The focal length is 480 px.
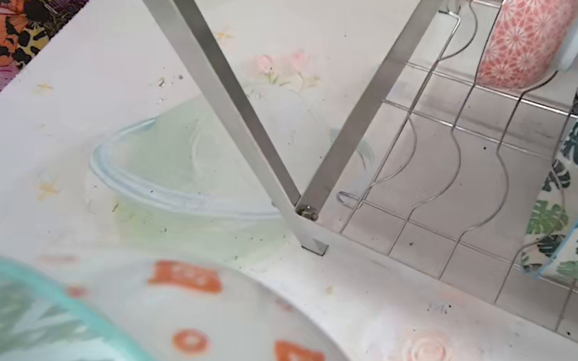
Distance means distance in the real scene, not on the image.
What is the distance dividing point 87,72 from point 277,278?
1.111 ft

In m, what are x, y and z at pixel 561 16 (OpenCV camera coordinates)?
(0.170, -0.097, 0.271)

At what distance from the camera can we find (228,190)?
0.438m

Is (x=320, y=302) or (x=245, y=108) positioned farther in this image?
(x=320, y=302)

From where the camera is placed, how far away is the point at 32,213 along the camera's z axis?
0.501 m

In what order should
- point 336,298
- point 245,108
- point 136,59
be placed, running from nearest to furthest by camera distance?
point 245,108 < point 336,298 < point 136,59

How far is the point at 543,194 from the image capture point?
0.969 feet

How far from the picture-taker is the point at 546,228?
0.927 feet

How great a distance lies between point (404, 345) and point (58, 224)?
330 mm

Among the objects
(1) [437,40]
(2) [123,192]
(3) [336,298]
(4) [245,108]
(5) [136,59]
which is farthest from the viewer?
(5) [136,59]

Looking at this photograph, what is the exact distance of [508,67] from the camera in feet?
0.975

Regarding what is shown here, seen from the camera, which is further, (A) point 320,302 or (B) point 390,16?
(B) point 390,16

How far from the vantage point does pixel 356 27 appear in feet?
1.612

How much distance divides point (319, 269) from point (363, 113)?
116mm

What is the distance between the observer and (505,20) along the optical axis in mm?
278

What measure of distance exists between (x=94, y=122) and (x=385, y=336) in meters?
0.368

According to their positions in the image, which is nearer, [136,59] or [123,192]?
[123,192]

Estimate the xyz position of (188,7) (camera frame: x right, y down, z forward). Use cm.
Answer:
(-3.7, -6.5, 21.1)

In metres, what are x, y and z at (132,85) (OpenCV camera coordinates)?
(-0.151, -0.090, 0.552)

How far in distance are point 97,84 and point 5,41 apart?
0.516 ft

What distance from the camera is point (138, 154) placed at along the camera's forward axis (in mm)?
496

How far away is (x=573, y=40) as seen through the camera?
28.3 cm

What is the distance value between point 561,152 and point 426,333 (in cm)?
15.0
